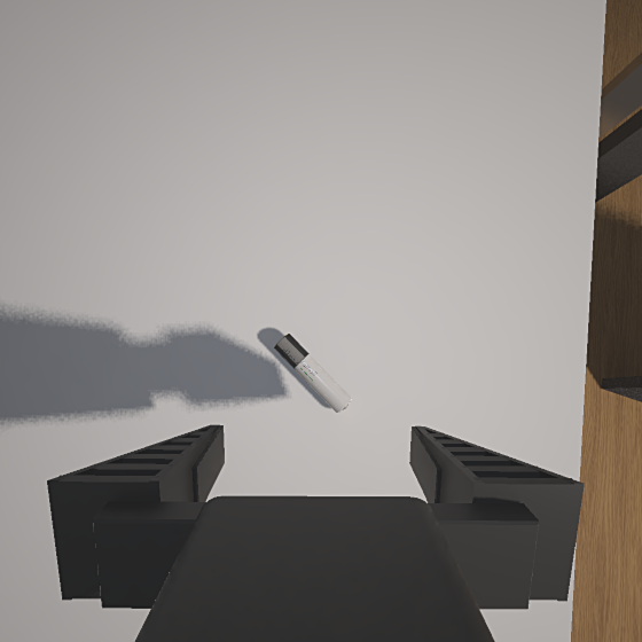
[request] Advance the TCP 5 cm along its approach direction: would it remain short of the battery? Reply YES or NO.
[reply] NO
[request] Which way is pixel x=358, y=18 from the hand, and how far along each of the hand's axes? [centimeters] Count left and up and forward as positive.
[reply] (-2.8, 23.8, 14.8)
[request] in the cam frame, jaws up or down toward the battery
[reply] up
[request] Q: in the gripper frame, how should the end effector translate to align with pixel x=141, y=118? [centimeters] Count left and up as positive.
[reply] (10.0, 14.7)
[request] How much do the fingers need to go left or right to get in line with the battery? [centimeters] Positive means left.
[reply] 0.2
